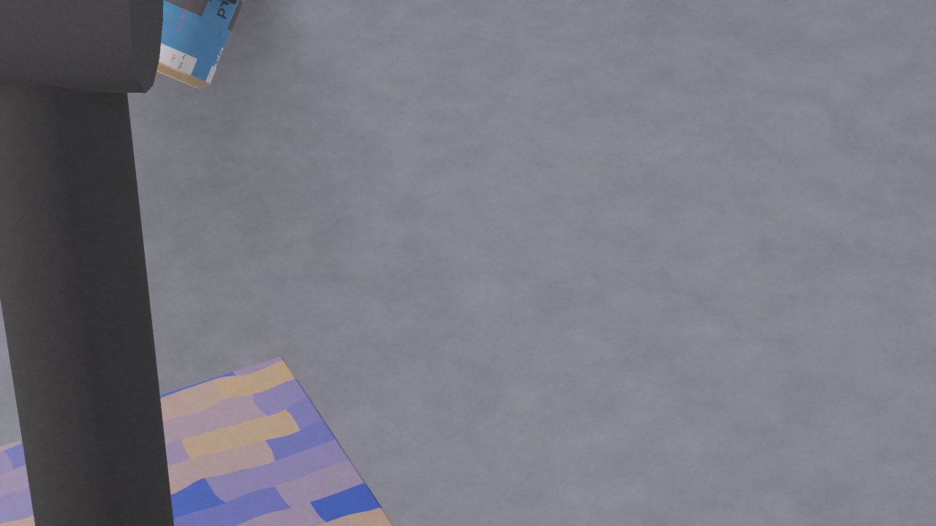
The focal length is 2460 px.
Question: is the spot at x=53, y=166 nearer to camera compared to the spot at x=795, y=448
True or false?
Answer: True.

Question: Estimate the distance from the camera to the spot at x=37, y=80. Tell me briefly.
Answer: Somewhere near 3.3 feet.

Question: Checking: how far is the spot at x=56, y=63 from my camera right now? Tell me briefly.
Answer: Somewhere near 3.3 feet.

Question: Estimate depth: the spot at x=534, y=318. Tell me briefly.
Answer: Roughly 9.7 feet from the viewpoint.

Question: What's the range from the camera to the spot at x=556, y=439? Tell me briefly.
Answer: Somewhere near 9.2 feet.

Question: How far off is the spot at x=795, y=448 from the spot at x=56, y=63? Tell me briefly.
Answer: Straight line: 6.2 feet.

